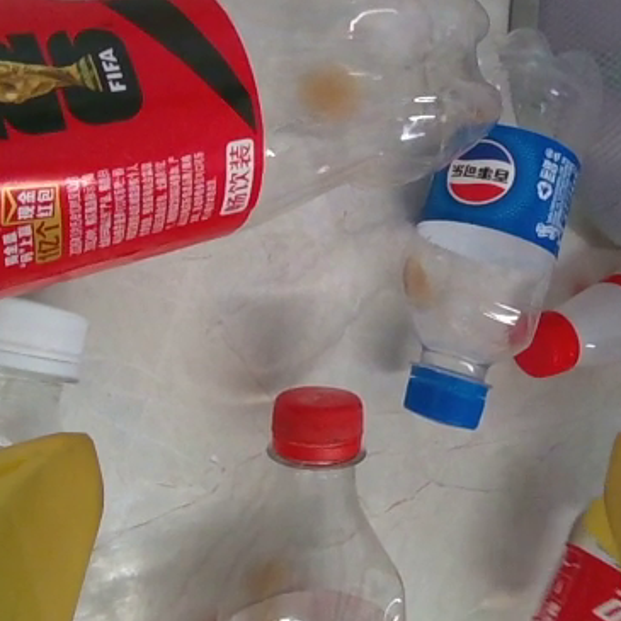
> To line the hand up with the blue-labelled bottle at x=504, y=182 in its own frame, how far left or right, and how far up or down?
right by 0.058 m, down by 0.025 m
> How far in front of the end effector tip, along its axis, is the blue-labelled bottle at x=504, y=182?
0.159 m
